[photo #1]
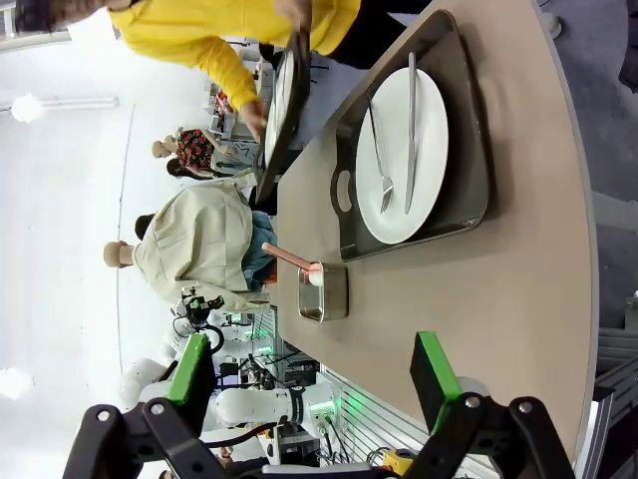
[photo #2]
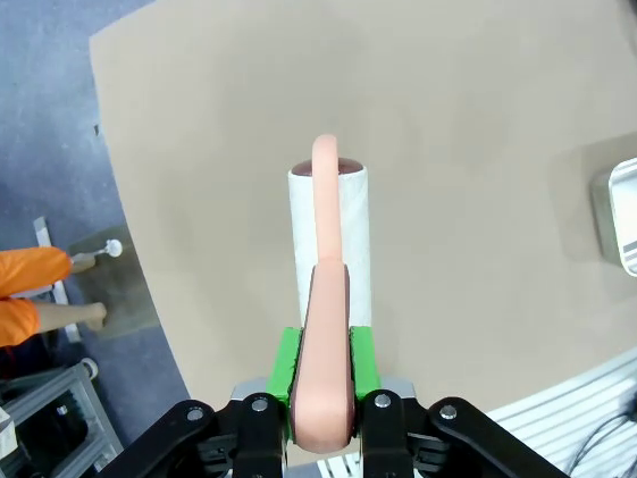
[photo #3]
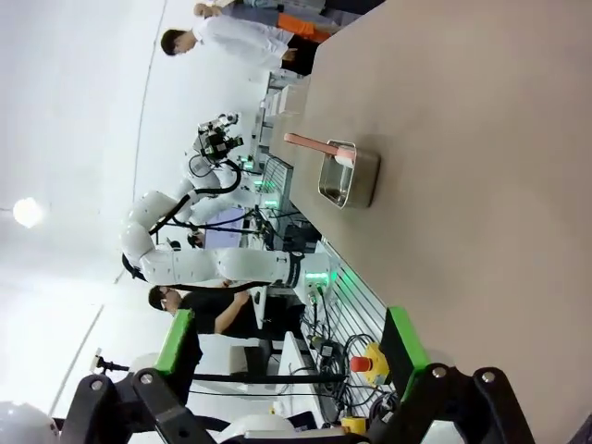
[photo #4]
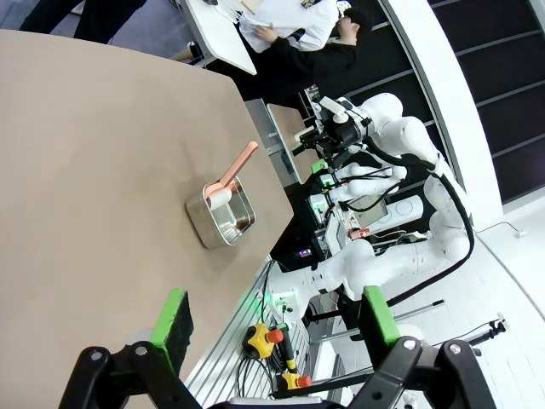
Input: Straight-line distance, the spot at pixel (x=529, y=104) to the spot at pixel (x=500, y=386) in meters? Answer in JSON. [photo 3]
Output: {"estimate_m": 0.33}
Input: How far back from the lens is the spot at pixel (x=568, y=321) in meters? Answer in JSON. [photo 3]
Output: {"estimate_m": 0.22}
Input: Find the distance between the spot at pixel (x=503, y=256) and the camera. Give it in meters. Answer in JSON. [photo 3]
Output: {"estimate_m": 0.31}
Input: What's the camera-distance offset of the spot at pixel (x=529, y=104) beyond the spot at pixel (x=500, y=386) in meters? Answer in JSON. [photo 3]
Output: {"estimate_m": 0.20}
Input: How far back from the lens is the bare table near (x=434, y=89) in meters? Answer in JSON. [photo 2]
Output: {"estimate_m": 0.42}
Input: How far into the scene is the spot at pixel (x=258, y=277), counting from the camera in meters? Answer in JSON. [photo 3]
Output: {"estimate_m": 1.10}
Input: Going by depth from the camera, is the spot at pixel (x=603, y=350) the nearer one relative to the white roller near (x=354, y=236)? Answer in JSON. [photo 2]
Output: {"estimate": false}
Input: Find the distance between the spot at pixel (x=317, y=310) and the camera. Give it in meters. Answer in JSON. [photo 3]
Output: {"estimate_m": 1.18}
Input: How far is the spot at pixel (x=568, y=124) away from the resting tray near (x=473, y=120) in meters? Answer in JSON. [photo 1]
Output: {"estimate_m": 0.12}
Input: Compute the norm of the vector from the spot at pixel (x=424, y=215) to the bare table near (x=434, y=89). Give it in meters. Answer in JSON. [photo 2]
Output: {"estimate_m": 0.14}
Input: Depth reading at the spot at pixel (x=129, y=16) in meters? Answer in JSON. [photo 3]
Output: {"estimate_m": 3.07}
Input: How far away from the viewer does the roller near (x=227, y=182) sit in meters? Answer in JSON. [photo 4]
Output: {"estimate_m": 0.62}
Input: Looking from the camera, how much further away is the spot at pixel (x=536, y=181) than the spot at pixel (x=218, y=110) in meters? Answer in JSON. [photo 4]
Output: {"estimate_m": 2.90}
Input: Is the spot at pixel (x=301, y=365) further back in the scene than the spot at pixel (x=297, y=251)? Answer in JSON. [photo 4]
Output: {"estimate": false}
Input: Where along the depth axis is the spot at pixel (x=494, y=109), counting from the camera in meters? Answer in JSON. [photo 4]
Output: {"estimate_m": 3.67}
